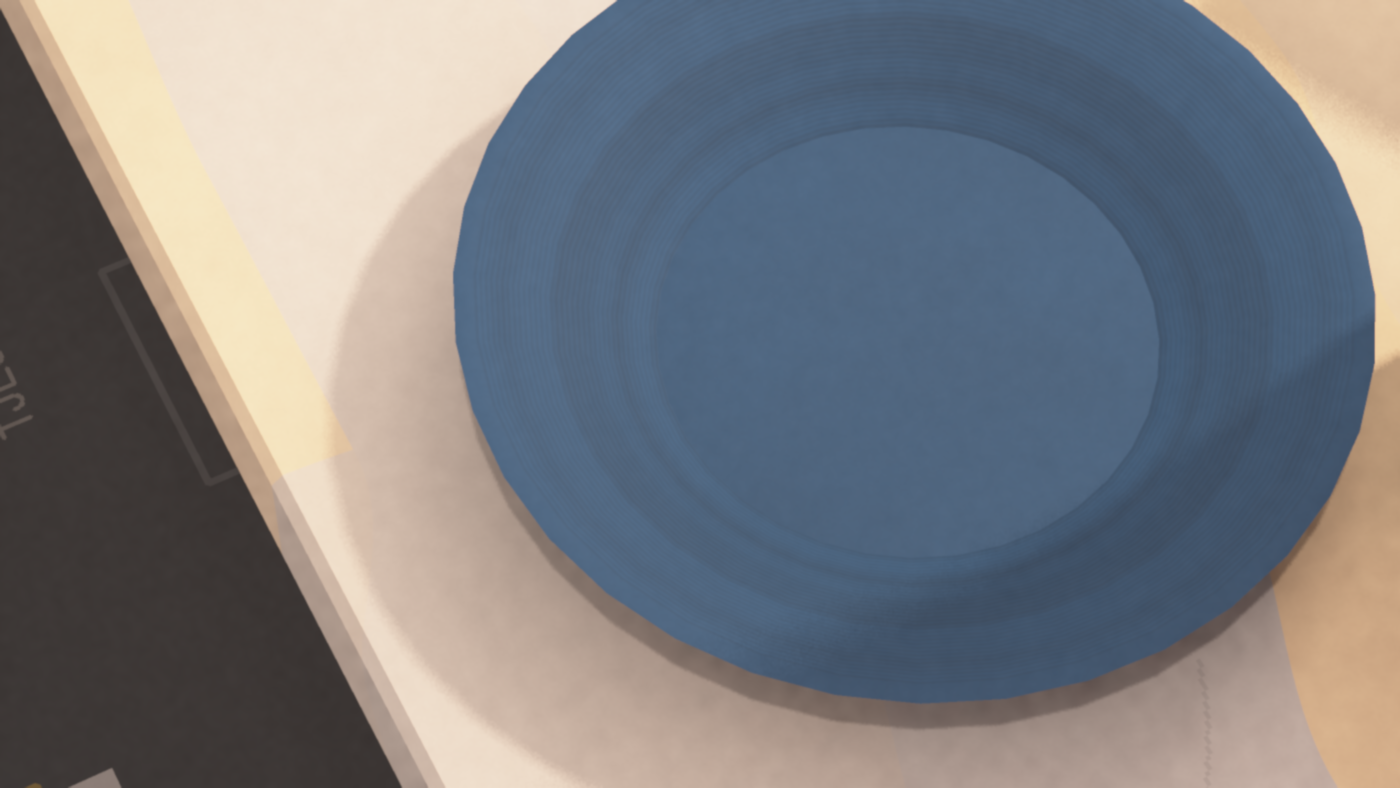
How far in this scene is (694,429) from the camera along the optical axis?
53.9 centimetres

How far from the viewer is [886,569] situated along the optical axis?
1.722ft

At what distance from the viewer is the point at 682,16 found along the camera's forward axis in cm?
56.3

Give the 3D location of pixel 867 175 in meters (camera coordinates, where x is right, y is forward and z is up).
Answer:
(0.027, 0.563, 0.035)

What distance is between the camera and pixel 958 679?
0.502 m

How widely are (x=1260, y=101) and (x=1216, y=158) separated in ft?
0.038

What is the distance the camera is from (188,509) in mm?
1344

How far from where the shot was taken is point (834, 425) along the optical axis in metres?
0.539

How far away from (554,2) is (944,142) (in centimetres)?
7.1

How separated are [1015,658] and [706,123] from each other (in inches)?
4.30

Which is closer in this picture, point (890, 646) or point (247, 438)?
point (890, 646)

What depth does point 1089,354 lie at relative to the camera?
1.793ft

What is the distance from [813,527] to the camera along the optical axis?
530 mm

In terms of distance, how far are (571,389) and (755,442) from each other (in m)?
0.030

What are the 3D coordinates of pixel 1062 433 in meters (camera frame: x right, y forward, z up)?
(0.056, 0.539, -0.006)

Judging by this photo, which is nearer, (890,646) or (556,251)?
(890,646)

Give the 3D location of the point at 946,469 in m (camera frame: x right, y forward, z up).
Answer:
(0.038, 0.536, -0.012)

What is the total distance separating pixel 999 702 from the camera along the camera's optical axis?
0.521m

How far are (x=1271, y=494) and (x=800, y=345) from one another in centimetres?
7.8

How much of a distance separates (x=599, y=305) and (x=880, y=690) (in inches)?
3.26
